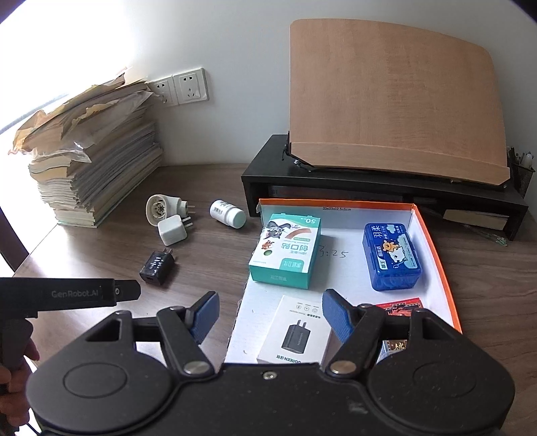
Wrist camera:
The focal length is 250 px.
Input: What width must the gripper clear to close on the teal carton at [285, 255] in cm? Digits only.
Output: 7.4
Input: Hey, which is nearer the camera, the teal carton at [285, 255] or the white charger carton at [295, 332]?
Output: white charger carton
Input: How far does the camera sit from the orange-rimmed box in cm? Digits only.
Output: 30.0
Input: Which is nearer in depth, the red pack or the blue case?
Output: red pack
